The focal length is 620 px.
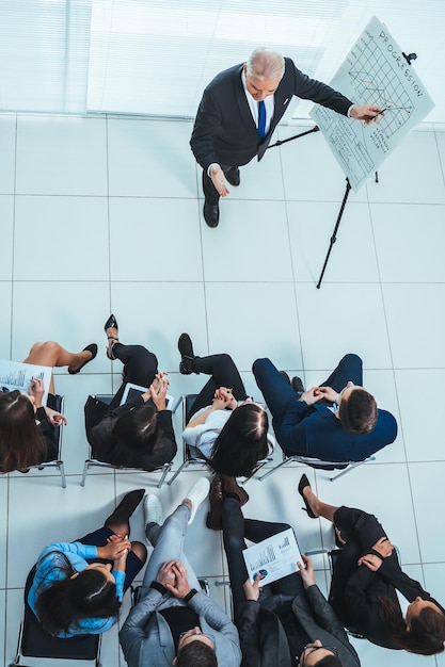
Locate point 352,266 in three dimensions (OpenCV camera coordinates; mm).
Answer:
(910, -466, 4363)

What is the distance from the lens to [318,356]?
4.10 meters

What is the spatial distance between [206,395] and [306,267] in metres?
1.36

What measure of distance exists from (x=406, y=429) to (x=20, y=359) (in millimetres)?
2458

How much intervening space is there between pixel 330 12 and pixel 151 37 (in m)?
1.09

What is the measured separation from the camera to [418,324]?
14.2 ft

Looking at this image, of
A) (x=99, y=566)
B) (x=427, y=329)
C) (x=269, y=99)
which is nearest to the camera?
(x=99, y=566)

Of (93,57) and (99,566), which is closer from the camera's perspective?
(99,566)

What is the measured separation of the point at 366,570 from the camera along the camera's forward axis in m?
3.16

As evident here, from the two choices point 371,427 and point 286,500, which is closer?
point 371,427

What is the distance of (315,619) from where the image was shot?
3107mm

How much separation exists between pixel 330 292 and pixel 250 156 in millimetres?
1072

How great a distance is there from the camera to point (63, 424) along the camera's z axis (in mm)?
3324

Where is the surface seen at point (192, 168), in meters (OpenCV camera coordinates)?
(-0.21, -1.15, 4.37)

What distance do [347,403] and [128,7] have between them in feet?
8.40

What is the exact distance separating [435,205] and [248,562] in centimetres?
295

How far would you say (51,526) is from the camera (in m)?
3.48

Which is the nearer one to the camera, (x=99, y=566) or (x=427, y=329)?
(x=99, y=566)

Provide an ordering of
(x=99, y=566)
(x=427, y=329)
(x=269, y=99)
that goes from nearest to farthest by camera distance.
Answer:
1. (x=99, y=566)
2. (x=269, y=99)
3. (x=427, y=329)

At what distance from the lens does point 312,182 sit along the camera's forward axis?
4512 millimetres

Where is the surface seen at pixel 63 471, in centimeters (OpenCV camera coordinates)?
(-86, 75, 339)

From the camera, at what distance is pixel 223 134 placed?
3.66m

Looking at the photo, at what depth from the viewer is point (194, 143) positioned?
3.53 m
